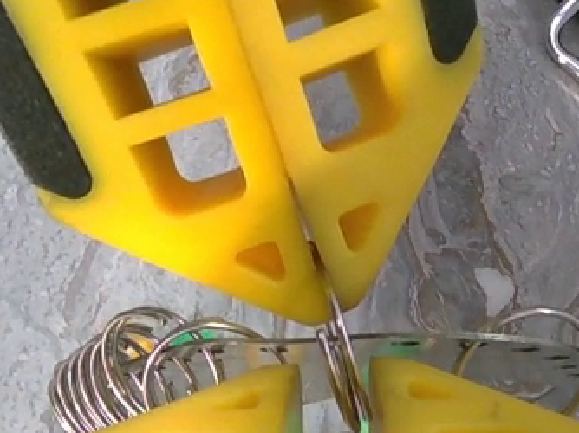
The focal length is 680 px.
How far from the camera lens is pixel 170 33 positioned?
2.71 inches

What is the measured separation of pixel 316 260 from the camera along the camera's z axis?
8.4 centimetres

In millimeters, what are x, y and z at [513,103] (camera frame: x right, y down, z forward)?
(117, -59, 343)

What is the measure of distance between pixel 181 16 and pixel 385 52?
0.074 feet

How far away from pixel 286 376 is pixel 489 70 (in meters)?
0.298

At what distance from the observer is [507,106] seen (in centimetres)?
34.1

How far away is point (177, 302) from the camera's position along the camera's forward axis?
26.5cm

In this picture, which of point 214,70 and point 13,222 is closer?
point 214,70

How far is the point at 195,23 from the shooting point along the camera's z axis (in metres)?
0.067

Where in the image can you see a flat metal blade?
[536,359]

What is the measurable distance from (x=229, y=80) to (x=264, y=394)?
3.8cm

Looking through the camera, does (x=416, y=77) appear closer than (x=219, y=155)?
Yes

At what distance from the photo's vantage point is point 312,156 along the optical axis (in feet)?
0.246

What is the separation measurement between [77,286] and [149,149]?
0.195 metres

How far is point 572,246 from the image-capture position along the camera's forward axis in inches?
12.39

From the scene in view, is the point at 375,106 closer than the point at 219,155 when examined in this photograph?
Yes

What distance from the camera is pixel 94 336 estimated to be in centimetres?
25.1

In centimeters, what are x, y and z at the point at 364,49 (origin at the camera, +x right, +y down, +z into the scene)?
(0.8, -1.8, 7.1)
